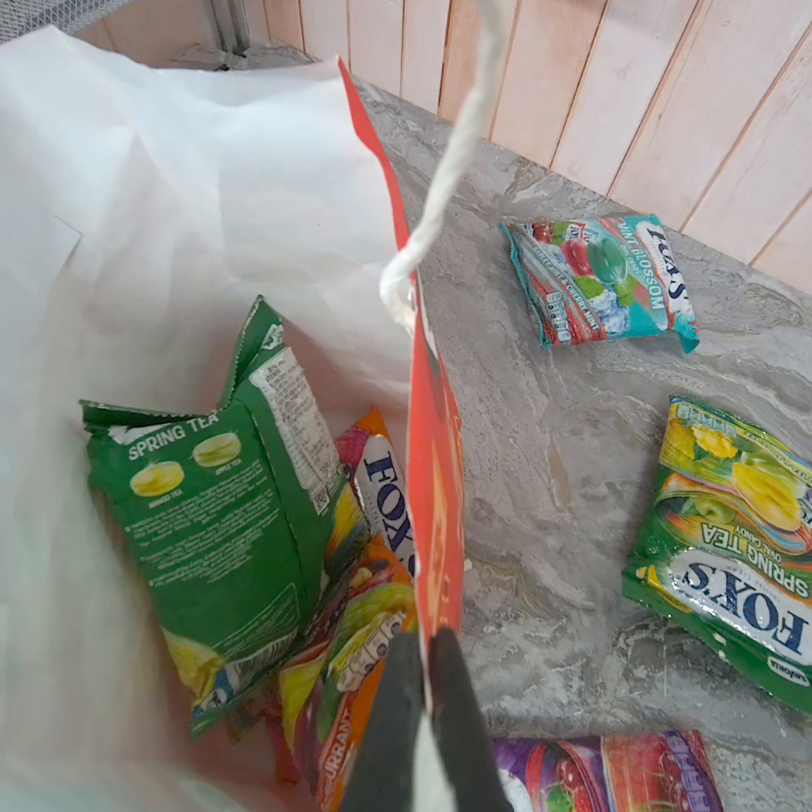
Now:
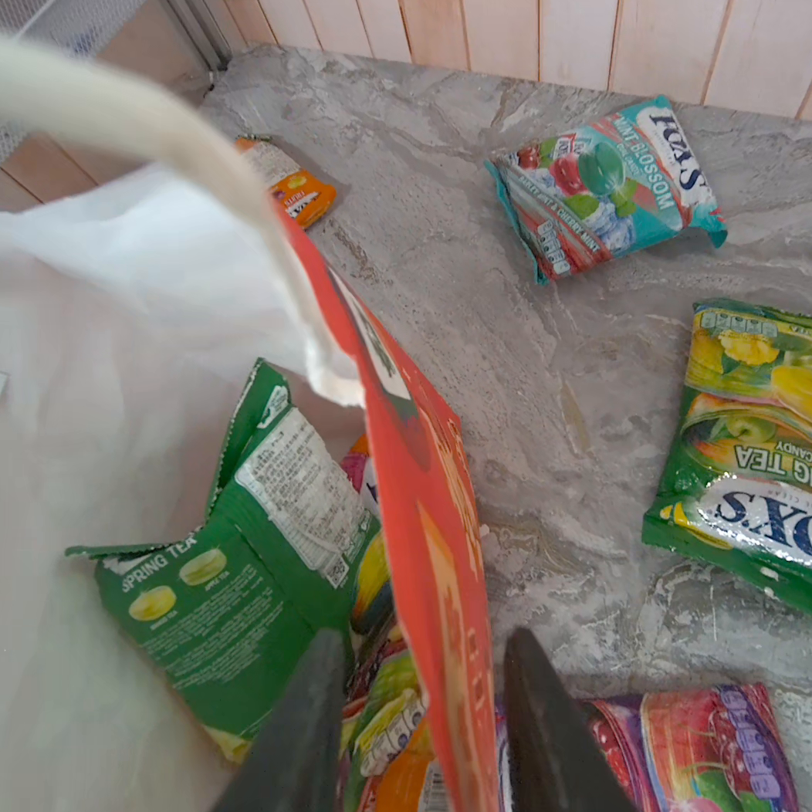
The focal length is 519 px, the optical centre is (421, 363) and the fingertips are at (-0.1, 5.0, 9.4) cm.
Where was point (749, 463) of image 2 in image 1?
[713, 540]
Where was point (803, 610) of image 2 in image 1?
[740, 674]
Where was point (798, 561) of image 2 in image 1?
[742, 631]
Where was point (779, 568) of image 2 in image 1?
[726, 635]
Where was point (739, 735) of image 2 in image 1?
[683, 776]
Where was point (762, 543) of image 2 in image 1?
[715, 611]
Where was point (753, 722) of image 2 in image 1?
[694, 764]
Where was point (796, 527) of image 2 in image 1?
[746, 601]
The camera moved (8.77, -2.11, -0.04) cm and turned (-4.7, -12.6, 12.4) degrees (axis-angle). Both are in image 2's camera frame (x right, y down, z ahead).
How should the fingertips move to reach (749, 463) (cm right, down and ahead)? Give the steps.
Match in image 1: (713, 540)
Lens distortion: small
Corrected for the turn = (713, 540) rotated by (4.7, 12.6, -12.4) degrees = (912, 431)
Disparity in x = 912 - 749 = 163 px
Pixels from centre = 912 - 421 = 491 px
Depth = (focal length * move right - pixels from centre * move ahead) / disparity = (519 * 8.77 - 491 * (-0.04)) / 163 = (4551.63 - (-19.64)) / 163 = 4571.27 / 163 = 28.0 cm
Right of the camera ~ 17.9 cm
Down from the camera ~ 5.1 cm
From the fingertips = (right, down, depth) - fingertips = (17.9, 5.1, 28.0) - (-0.1, 5.0, 9.4) = (18.0, 0.1, 18.6) cm
Is that point where the fingertips would close? no
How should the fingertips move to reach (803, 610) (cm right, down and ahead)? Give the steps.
Match in image 1: (740, 674)
Lens distortion: small
Corrected for the turn = (740, 674) rotated by (4.7, 12.6, -12.4) degrees = (974, 574)
Disparity in x = 974 - 803 = 171 px
Pixels from centre = 974 - 421 = 553 px
Depth = (focal length * move right - pixels from centre * move ahead) / disparity = (519 * 8.77 - 553 * (-0.04)) / 171 = (4551.63 - (-22.12)) / 171 = 4573.75 / 171 = 26.7 cm
Right of the camera ~ 19.8 cm
Down from the camera ~ 12.0 cm
From the fingertips = (right, down, depth) - fingertips = (19.8, 12.0, 26.7) - (-0.1, 5.0, 9.4) = (19.9, 7.0, 17.3) cm
Is that point where the fingertips would close? no
